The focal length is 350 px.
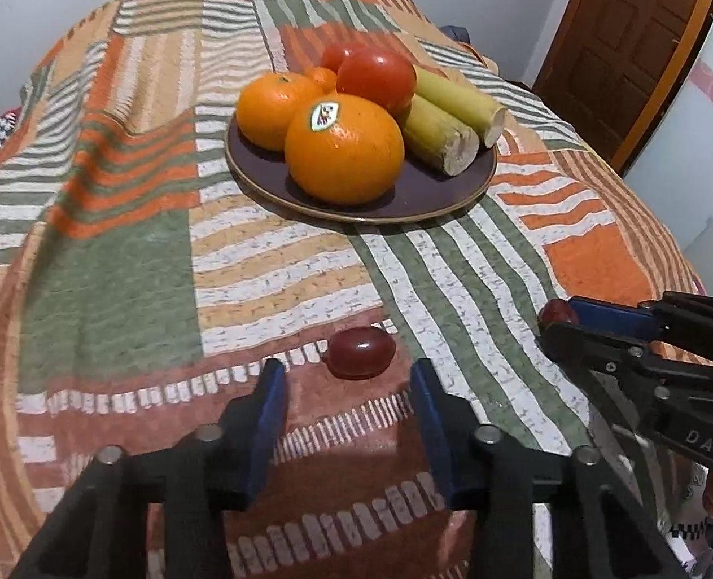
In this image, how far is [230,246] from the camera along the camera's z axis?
17.5 centimetres

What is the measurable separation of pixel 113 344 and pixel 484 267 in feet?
0.630

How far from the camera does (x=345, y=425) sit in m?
0.128

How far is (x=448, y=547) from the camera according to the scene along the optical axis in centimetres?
9.5

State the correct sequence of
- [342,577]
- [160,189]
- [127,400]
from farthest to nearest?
[160,189], [127,400], [342,577]

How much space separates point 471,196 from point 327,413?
146 mm

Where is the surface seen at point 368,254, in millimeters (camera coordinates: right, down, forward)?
(6, -18, 177)

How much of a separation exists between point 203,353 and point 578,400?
17.1 cm

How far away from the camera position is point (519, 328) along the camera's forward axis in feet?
0.520

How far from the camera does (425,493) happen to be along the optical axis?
111mm

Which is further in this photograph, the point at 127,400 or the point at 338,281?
the point at 338,281

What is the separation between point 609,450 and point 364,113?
0.665 ft

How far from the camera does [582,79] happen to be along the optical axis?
1.407m

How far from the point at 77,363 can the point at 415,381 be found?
0.148 metres

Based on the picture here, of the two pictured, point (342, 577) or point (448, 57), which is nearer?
point (342, 577)

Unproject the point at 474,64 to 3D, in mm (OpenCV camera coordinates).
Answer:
(185, -348, 433)

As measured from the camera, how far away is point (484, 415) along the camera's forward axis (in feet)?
0.429

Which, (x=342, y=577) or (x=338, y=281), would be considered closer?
(x=342, y=577)

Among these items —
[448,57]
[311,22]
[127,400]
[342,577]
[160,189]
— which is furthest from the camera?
[448,57]

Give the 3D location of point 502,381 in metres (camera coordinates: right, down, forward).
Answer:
(0.065, 0.041, 0.141)

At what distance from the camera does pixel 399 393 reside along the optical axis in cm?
13.7

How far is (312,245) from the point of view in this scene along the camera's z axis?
17.8cm

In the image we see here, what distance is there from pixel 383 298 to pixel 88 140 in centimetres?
23.0
